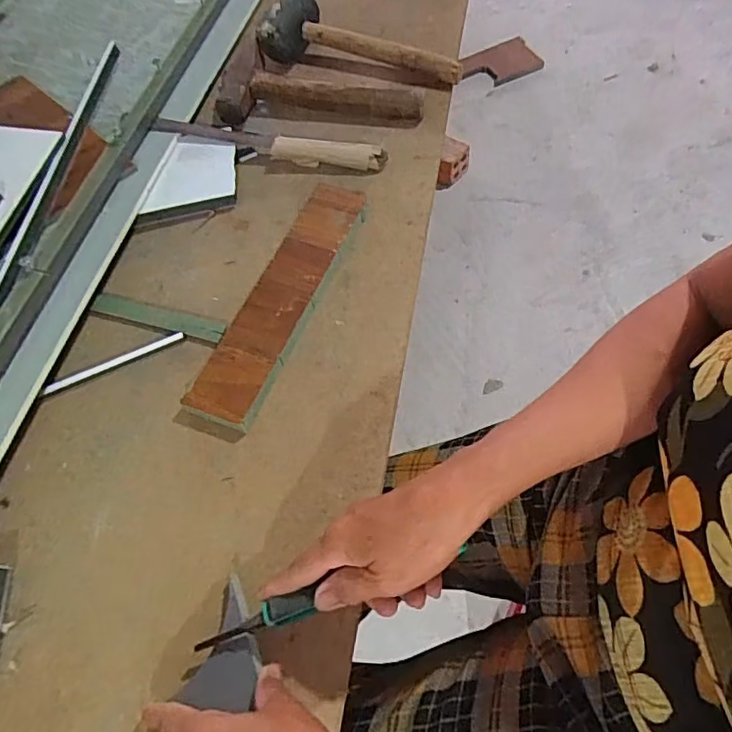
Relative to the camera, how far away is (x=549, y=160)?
1292mm

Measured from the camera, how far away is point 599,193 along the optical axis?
4.039 feet

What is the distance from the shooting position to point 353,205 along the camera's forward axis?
56.1 cm

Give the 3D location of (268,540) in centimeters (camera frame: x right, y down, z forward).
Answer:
(-7.3, 13.2, 44.1)

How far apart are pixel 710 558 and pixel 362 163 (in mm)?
490

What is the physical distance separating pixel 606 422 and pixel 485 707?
0.765 feet

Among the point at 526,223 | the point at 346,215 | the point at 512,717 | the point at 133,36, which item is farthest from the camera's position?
the point at 526,223

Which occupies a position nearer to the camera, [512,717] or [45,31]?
[512,717]

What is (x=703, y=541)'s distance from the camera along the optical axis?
258 mm

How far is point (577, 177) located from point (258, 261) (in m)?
0.98

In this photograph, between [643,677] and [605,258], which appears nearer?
[643,677]

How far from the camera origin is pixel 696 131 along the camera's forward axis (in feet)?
4.07

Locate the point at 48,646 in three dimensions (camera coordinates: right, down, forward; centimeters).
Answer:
(-22.2, 19.6, 42.3)

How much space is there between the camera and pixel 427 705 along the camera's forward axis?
1.429 ft

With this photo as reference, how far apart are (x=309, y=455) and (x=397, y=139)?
0.37 metres

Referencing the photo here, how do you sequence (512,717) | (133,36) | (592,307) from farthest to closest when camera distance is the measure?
(592,307)
(133,36)
(512,717)

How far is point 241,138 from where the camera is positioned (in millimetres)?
619

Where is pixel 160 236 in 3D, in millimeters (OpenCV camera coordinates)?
(-210, -135, 586)

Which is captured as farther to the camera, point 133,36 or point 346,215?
point 133,36

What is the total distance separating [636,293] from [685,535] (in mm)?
948

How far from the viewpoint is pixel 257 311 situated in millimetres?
517

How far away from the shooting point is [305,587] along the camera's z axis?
367 millimetres

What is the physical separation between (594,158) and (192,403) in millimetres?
1166
